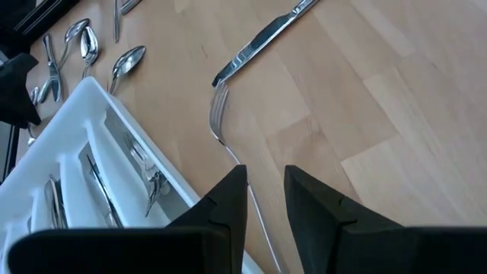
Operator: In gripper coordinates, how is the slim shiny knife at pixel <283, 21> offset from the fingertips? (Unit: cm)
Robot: 3.1 cm to the right, 7.8 cm up and 18.8 cm forward
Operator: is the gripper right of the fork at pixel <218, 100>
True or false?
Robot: true
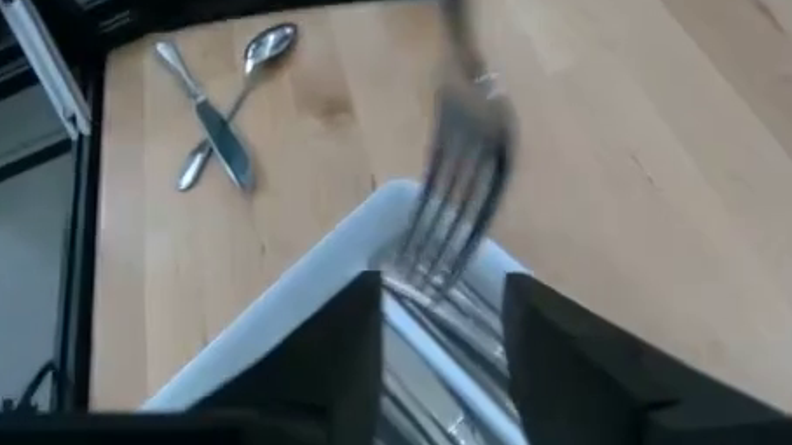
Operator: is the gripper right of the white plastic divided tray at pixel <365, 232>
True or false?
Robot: true
